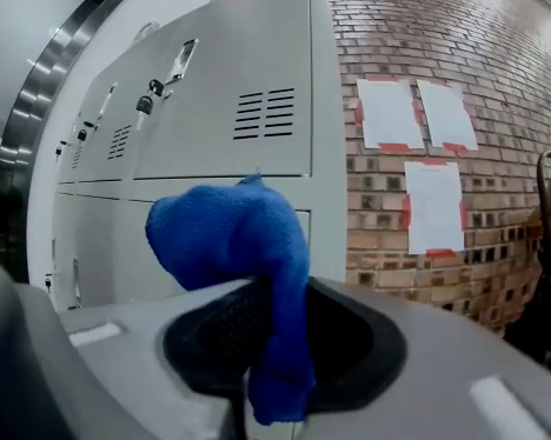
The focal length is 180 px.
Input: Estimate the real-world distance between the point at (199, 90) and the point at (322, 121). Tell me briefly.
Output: Best guess: 18.2 cm.
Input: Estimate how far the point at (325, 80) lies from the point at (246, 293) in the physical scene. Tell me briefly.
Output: Straight line: 20.4 cm.
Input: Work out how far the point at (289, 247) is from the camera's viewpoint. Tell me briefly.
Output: Around 10.3 cm.
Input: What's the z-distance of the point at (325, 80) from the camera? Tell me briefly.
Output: It's roughly 14.8 cm from the lens.
